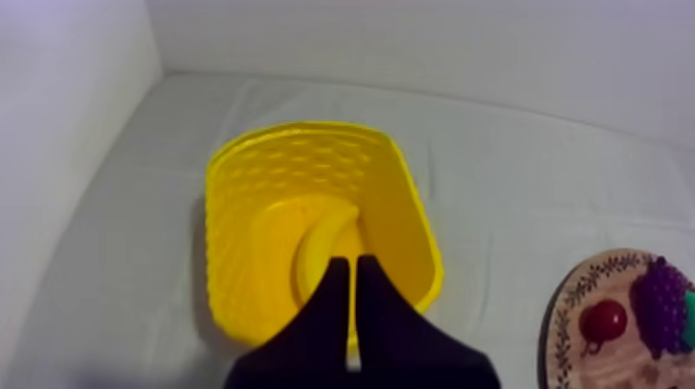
Of the surface at (457, 296) and the surface at (299, 102), the more remote from the camera is the surface at (299, 102).
The camera sees the surface at (203, 226) at a depth of 0.471 m.
From where the picture was taken, the basket at (244, 207) is about 0.444 m away.
The surface at (203, 226) lies at a distance from the basket at (244, 207) of about 0.071 m.
The camera is separated from the surface at (160, 255) by 0.443 m.
The estimated depth of the surface at (177, 57) from the camera is 0.635 m.
Looking at the surface at (188, 324) and the surface at (313, 202), the camera sits closer to the surface at (188, 324).
